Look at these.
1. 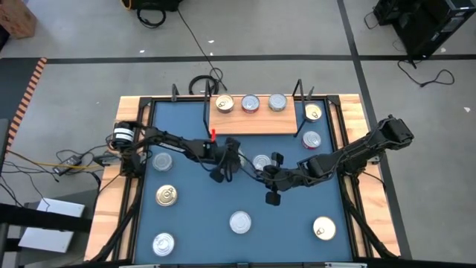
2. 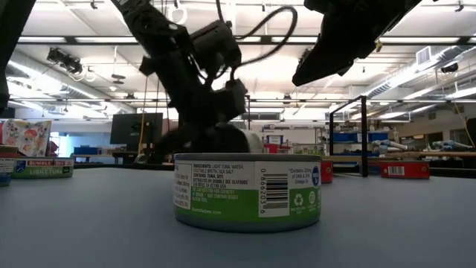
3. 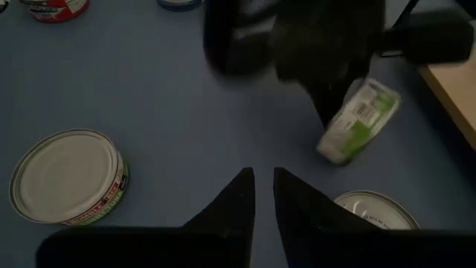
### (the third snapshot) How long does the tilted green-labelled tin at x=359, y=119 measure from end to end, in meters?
roughly 0.076 m

